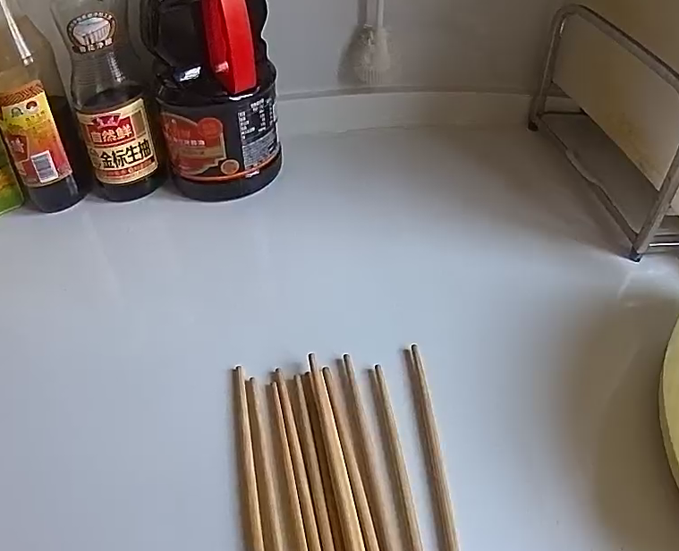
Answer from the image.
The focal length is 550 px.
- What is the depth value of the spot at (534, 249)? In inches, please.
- 17.5 inches
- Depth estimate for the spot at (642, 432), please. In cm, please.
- 32.7 centimeters
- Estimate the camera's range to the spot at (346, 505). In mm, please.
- 277 millimeters
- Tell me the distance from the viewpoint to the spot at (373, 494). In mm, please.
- 290 millimeters
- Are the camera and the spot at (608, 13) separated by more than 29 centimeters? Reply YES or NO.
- YES
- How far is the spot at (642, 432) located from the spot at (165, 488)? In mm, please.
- 317 millimeters
